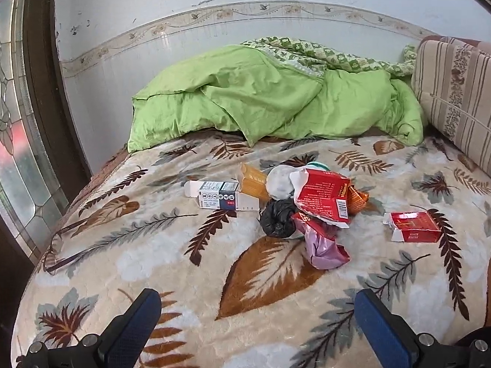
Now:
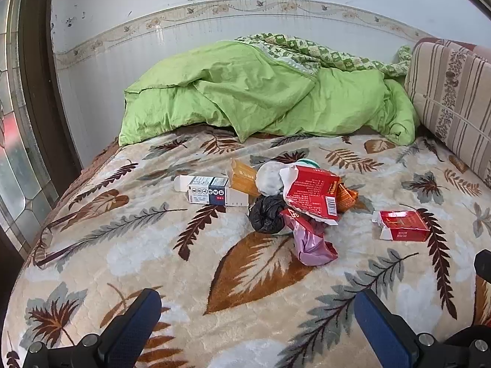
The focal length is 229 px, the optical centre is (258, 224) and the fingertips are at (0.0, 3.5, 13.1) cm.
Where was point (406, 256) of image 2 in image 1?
[418, 257]
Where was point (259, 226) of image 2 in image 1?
[271, 230]
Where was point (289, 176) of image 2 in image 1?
[299, 179]
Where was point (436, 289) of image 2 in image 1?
[448, 290]
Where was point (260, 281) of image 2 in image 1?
[272, 285]
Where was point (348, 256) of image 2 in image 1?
[360, 259]
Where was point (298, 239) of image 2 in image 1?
[309, 242]
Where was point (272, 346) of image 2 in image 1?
[284, 351]
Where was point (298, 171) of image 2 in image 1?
[309, 175]
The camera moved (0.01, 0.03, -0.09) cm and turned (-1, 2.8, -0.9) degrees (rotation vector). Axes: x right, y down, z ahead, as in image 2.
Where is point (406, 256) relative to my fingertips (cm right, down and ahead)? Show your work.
In image 1: (418, 257)
Lens distortion: too large to triangulate
Estimated depth ≈ 27.6 cm
Right of the camera ≈ 21.3 cm
Down from the camera ≈ 4.6 cm
Offset = (right, down, depth) − fingertips = (21.3, 4.6, 27.6) − (0.0, 3.5, 13.1) = (21.3, 1.1, 14.5) cm
Would the fingertips close on that exact spot? no
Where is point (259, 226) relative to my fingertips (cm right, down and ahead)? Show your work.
In image 1: (271, 230)
Lens distortion: small
Without the rotation = (271, 230) rotated by (1, -2.8, 0.9) degrees = (260, 226)
Parallax in x = 260 − 259 = 1 px, too small to triangulate
Estimated depth ≈ 29.0 cm
Right of the camera = (x − centre x) × depth / focal length = (259 − 258) × 29.0 / 229 = 0.1 cm
Down from the camera = (y − centre y) × depth / focal length = (226 − 224) × 29.0 / 229 = 0.3 cm
Offset = (right, down, depth) − fingertips = (0.1, 0.3, 29.0) − (0.0, 3.5, 13.1) = (0.1, -3.2, 15.9) cm
Would the fingertips close on that exact spot? no
